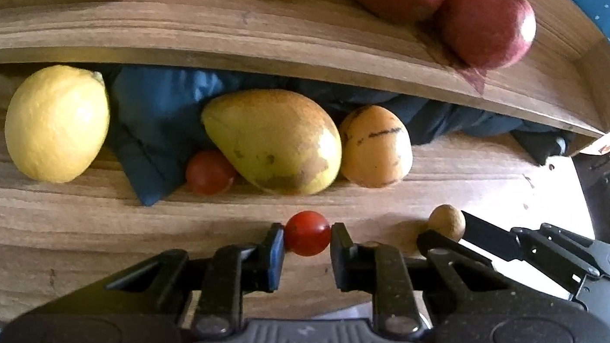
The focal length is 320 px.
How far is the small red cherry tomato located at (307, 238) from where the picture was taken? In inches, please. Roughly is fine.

The estimated depth of the small red cherry tomato located at (307, 238) from the camera is 6 in.

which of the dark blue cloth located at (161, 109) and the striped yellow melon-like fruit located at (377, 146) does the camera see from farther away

Out of the dark blue cloth located at (161, 109) and the striped yellow melon-like fruit located at (377, 146), the one further from the camera is the striped yellow melon-like fruit.

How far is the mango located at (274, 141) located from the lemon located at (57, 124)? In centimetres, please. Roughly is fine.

Going straight from the mango located at (274, 141) to the lemon located at (57, 124) covers 10 cm.

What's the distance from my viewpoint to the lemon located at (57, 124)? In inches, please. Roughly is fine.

Measured from the camera, the lemon located at (57, 124) is 4 in away.

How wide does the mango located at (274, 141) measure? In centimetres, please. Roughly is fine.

The true width of the mango located at (274, 141) is 6 cm.

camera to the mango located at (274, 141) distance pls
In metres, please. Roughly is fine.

The z-distance from the camera to the mango located at (274, 141) is 0.14 m.

